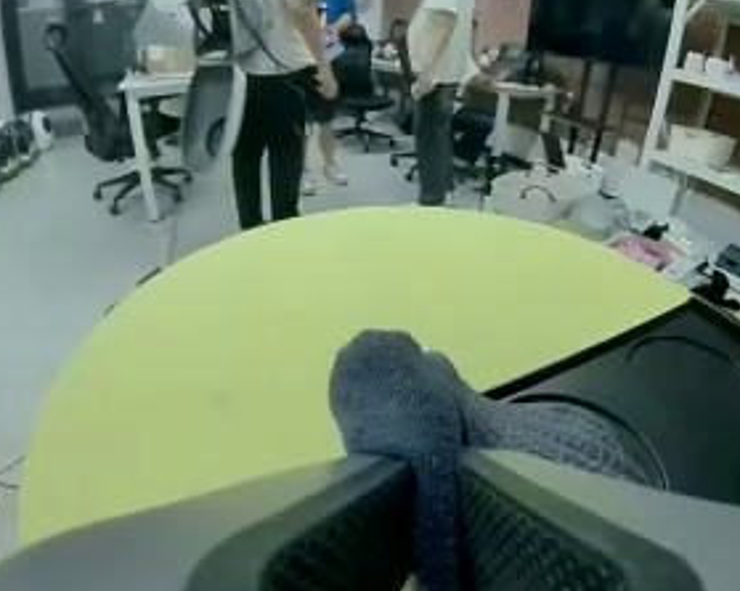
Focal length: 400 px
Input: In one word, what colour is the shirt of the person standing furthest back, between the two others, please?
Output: Blue
Input: Which one is closer up, the point at [396, 393] or pixel [502, 9]?
Output: point at [396, 393]
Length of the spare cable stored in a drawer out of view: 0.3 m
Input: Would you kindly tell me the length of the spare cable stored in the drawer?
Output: The spare cable stored in the drawer is 0.3 m long.
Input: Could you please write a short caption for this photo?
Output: A gripper holds a piece of fabric over a table in a busy workspace with people standing in the background.
Input: What's farther from the viewpoint: pixel [67, 221] or pixel [667, 72]?
Output: pixel [67, 221]
Input: Say the depth of pixel [311, 208]. In feet, please.
Output: 8.4
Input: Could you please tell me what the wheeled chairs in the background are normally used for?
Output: Sitting at a desk
